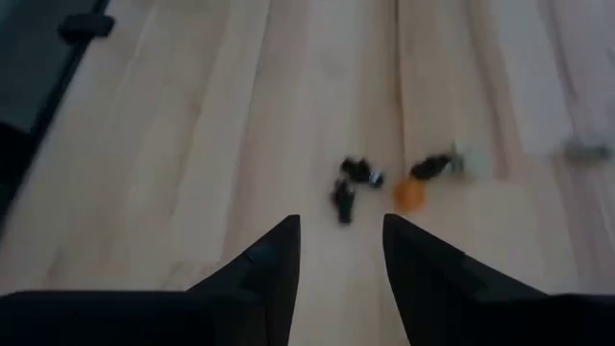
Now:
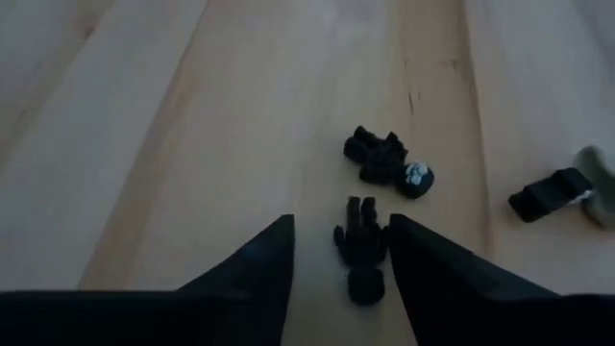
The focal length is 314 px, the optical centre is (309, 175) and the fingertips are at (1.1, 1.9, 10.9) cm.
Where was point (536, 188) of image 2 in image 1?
[423, 167]
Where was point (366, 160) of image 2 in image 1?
[352, 172]
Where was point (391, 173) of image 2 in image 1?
[364, 178]
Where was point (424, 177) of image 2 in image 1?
[378, 178]
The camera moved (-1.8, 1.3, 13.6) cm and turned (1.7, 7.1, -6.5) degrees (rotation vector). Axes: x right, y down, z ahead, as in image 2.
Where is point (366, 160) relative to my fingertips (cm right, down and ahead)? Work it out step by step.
In image 1: (352, 172)
Lens distortion: small
Corrected for the turn = (352, 172) rotated by (-1.7, -7.1, 6.5) degrees = (312, 184)
Shift in x = 312 − 366 = -54 px
Pixels from centre = 312 − 309 = 3 px
Depth = (focal length × move right − pixels from centre × move ahead) ÷ shift = (314 × (-1.8) − 3 × 13.6) ÷ (-54) = (-565.2 − 40.8) ÷ (-54) = -606 ÷ (-54) = 11.2 cm
Right of the camera = (x − centre x) × depth ÷ focal length = (366 − 309) × 11.2 ÷ 314 = 2.0 cm
Down from the camera = (y − centre y) × depth ÷ focal length = (160 − 175) × 11.2 ÷ 314 = -0.5 cm
From the fingertips = (right, down, depth) − fingertips = (2.0, -0.5, 11.2) − (1.1, 1.9, 10.9) = (0.9, -2.4, 0.3) cm
Would the fingertips close on that exact spot? no
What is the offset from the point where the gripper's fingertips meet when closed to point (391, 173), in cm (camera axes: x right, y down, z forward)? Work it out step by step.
In image 1: (364, 178)
Lens distortion: small
Corrected for the turn = (364, 178) rotated by (-1.7, -7.1, 6.5) degrees = (323, 191)
Shift in x = 323 − 391 = -68 px
Pixels from centre = 323 − 309 = 14 px
Depth = (focal length × move right − pixels from centre × move ahead) ÷ shift = (314 × (-1.8) − 14 × 13.6) ÷ (-68) = (-565.2 − 190.4) ÷ (-68) = -755.6 ÷ (-68) = 11.1 cm
Right of the camera = (x − centre x) × depth ÷ focal length = (391 − 309) × 11.1 ÷ 314 = 2.9 cm
Down from the camera = (y − centre y) × depth ÷ focal length = (173 − 175) × 11.1 ÷ 314 = -0.1 cm
From the fingertips = (right, down, depth) − fingertips = (2.9, -0.1, 11.1) − (1.1, 1.9, 10.9) = (1.8, -2.0, 0.2) cm
Would the fingertips close on that exact spot? maybe
